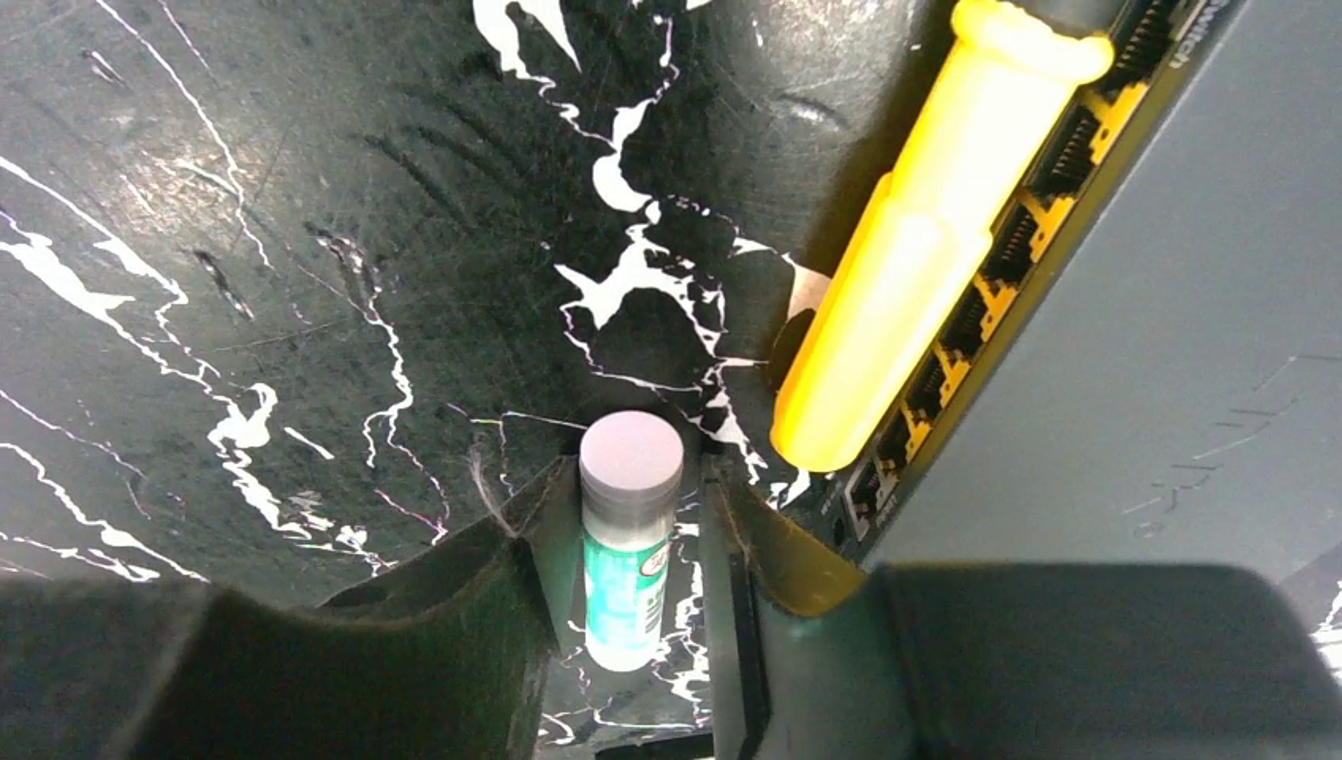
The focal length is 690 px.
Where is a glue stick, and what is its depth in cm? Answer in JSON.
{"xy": [630, 455], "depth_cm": 13.3}
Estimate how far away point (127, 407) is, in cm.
13.1
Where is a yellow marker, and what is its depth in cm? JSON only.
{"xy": [1018, 67], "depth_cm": 8.0}
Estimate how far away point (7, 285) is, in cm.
11.1
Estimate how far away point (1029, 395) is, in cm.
10.7
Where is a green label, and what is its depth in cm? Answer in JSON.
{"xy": [622, 573], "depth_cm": 14.9}
